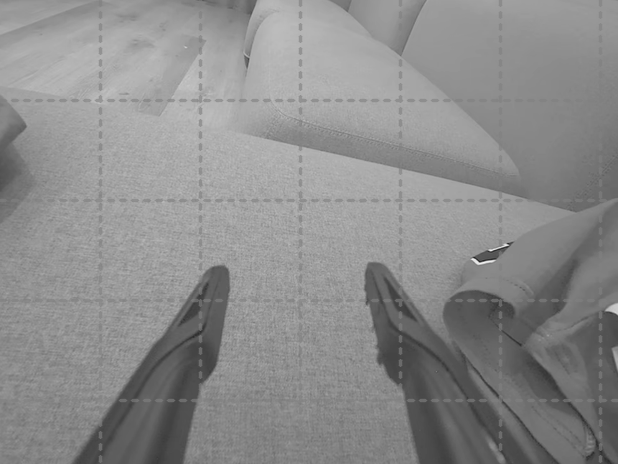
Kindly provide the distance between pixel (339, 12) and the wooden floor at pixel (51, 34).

They're about 143.3 cm apart.

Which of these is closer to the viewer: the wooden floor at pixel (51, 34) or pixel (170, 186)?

That would be pixel (170, 186).

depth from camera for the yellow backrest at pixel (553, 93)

The yellow backrest at pixel (553, 93) sits about 75.8 cm away.

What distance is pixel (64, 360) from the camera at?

I'd estimate 15.0 cm.

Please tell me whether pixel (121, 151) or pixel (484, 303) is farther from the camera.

pixel (121, 151)

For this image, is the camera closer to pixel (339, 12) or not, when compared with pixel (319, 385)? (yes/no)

No.

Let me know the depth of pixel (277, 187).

30.8 cm.

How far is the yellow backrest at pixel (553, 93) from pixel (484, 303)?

Approximately 77.0 cm.

